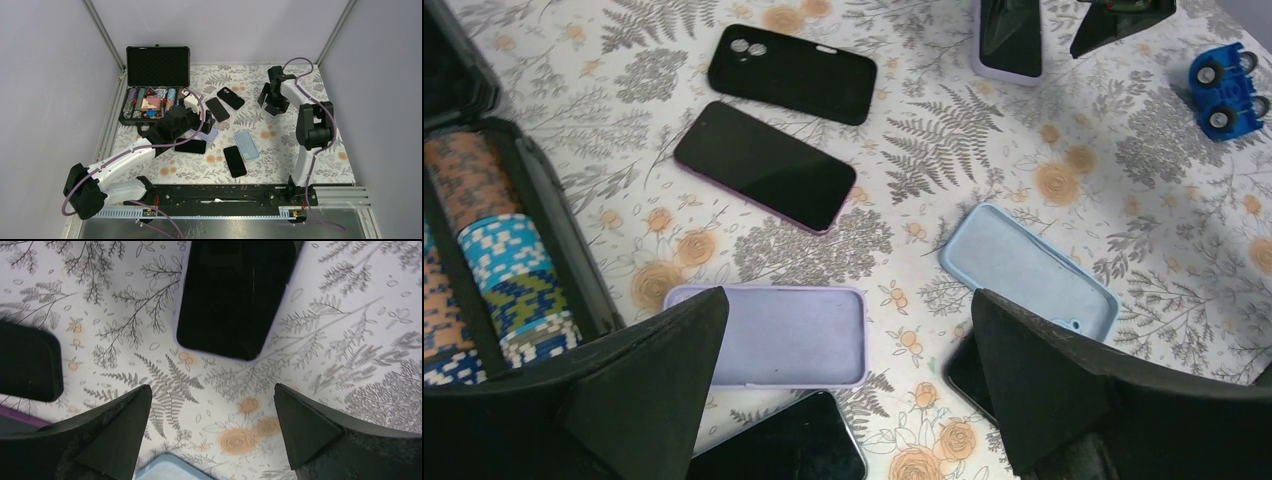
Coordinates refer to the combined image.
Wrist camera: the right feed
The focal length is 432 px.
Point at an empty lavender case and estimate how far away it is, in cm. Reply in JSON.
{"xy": [785, 335], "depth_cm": 32.4}
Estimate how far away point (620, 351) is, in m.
0.090
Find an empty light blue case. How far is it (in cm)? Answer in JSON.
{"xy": [1028, 270], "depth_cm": 37.3}
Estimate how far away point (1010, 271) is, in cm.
37.1
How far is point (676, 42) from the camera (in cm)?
40.5
